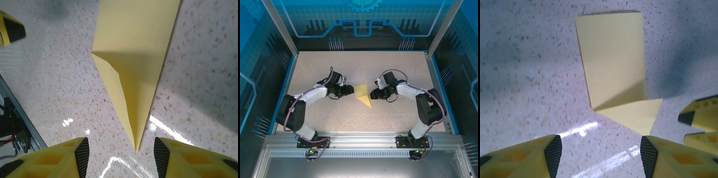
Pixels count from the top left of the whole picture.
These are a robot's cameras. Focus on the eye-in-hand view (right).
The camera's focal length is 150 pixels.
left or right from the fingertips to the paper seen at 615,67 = Right.
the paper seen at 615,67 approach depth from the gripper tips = 4 in.
